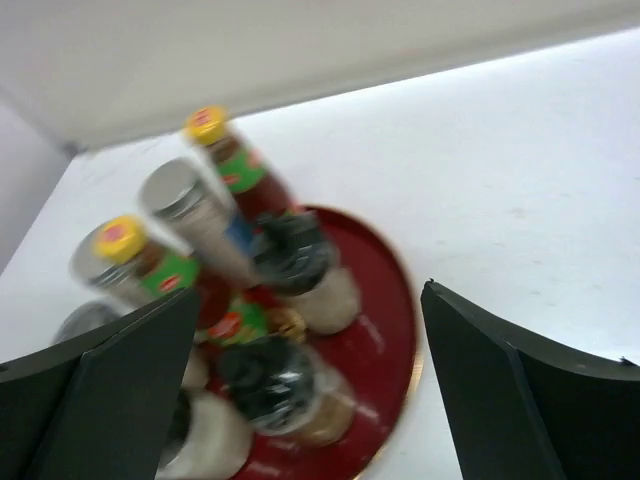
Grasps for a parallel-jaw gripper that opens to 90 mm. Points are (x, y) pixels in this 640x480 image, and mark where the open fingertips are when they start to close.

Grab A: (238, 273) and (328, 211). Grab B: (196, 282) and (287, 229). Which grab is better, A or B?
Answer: A

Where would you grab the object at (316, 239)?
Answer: [[243, 269], [338, 232]]

